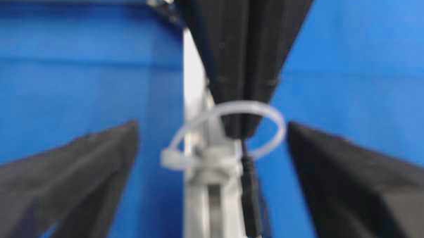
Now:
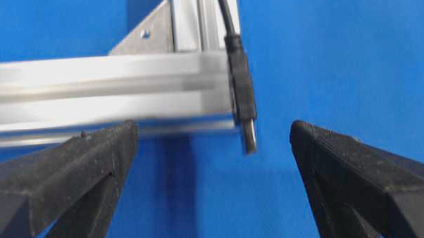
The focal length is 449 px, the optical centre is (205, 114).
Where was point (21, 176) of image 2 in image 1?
on the gripper
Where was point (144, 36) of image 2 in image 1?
out of view
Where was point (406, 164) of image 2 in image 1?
on the gripper
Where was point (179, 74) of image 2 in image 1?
out of view
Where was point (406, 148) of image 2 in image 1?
out of view
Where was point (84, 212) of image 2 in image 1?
on the gripper
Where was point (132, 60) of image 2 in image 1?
out of view
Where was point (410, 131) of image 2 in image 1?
out of view
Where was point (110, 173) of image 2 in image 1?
on the gripper
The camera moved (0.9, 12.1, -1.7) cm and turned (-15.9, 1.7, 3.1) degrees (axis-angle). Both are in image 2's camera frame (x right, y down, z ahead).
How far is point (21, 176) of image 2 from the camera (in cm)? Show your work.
Same point in image 1: it moves with the camera, so can't triangulate
Depth: about 8.9 cm
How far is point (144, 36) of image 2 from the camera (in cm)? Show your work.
Same point in image 1: out of view, so can't triangulate
Depth: about 20.6 cm
